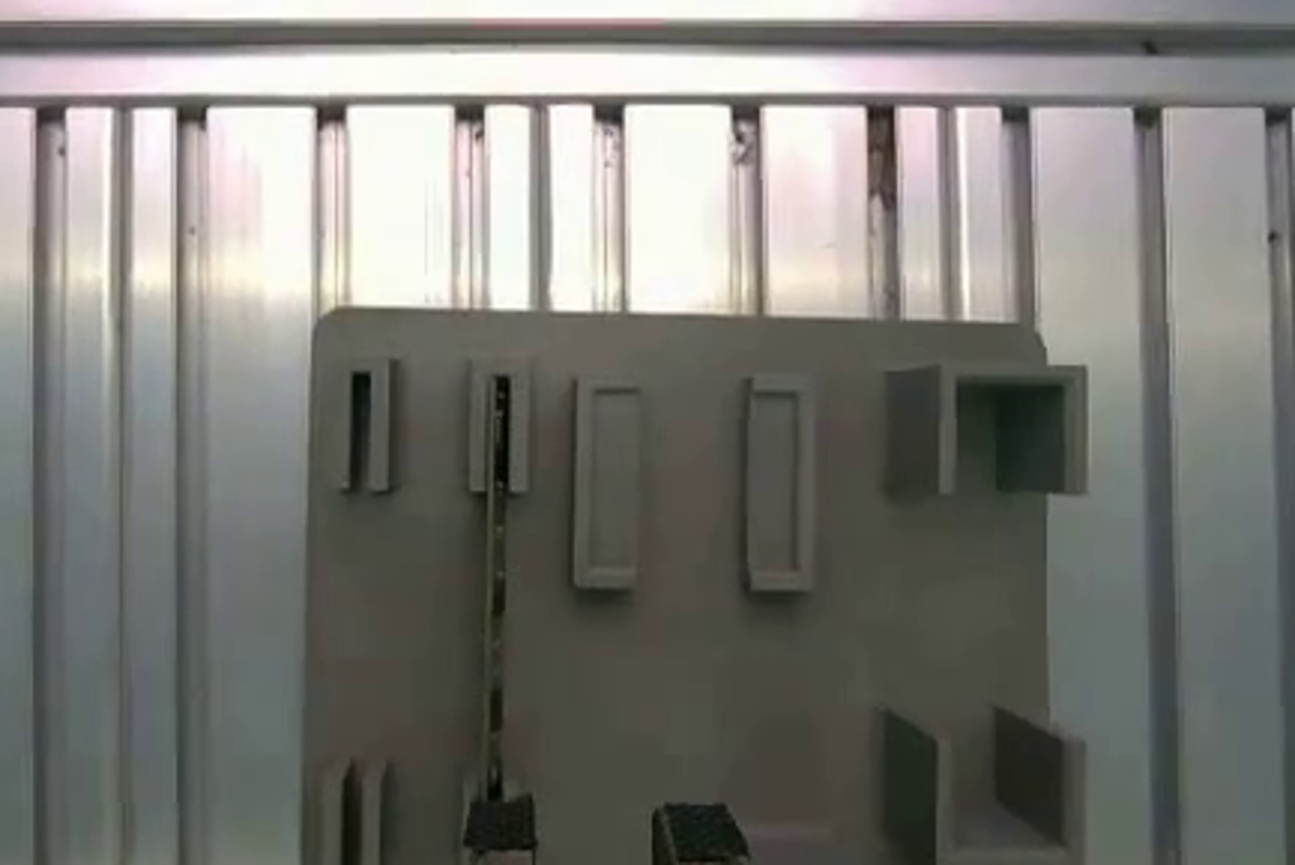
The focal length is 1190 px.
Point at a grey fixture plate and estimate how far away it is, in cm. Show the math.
Pixel: (731, 594)
Opposite edges: (309, 693), (1045, 704)
Size in pixels = sqrt((1045 - 309)^2 + (704 - 693)^2) = 736 px
Physical size ≈ 20.5 cm
Depth = focal length * physical size / size in pixels = 1190 * 20.5 / 736 = 33.1 cm
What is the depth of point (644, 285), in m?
0.338
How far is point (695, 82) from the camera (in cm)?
34.2
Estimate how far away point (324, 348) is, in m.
0.329
